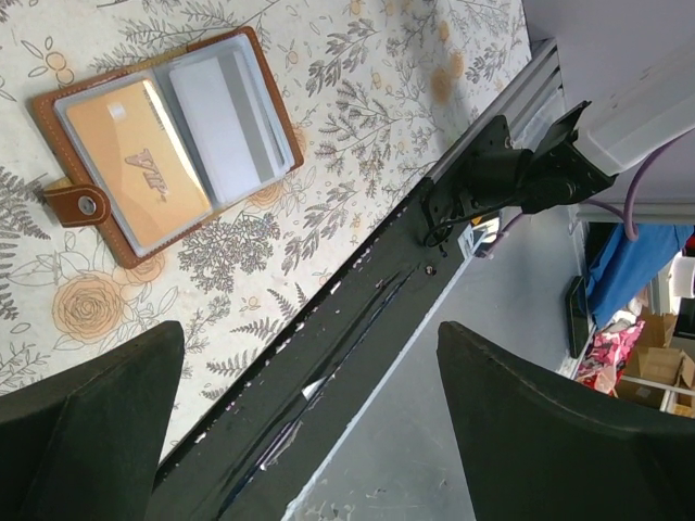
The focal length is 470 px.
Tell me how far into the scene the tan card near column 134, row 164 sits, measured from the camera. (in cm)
26.3
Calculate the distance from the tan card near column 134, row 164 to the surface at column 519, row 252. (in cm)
55.6
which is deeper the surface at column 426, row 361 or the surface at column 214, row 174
surface at column 426, row 361
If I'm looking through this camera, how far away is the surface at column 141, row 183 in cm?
26.7
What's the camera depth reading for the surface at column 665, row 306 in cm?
136.5
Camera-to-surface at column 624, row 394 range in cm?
383.3
